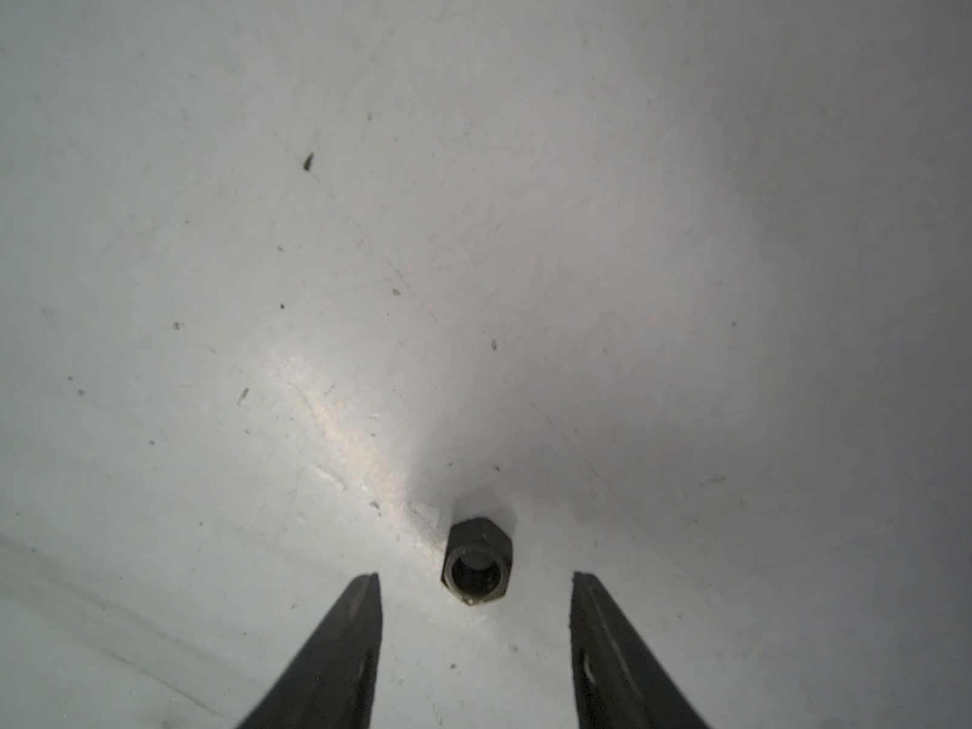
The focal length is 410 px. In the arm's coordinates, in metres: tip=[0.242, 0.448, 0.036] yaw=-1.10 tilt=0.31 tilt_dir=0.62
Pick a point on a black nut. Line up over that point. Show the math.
Black nut: pixel (480, 553)
Where the gripper would land: (485, 568)
Offset right in the image ~ -0.002 m
Offset up in the image ~ 0.002 m
Image right, in the arm's axes = (cos(yaw), sin(yaw)) = (cos(-1.10), sin(-1.10)) = (0.454, -0.891)
Image up, in the arm's axes = (-sin(yaw), cos(yaw)) = (0.891, 0.454)
Move = offset right * image right + offset up * image up = -0.002 * (0.454, -0.891) + 0.002 * (0.891, 0.454) = (0.001, 0.003) m
Target = tip + move = (0.242, 0.448) + (0.001, 0.003) = (0.243, 0.451) m
Distance to move = sqrt(0.001**2 + 0.003**2) = 0.003 m
Lined up before the move (within 0.02 m)? 0.003 < 0.02, so yes
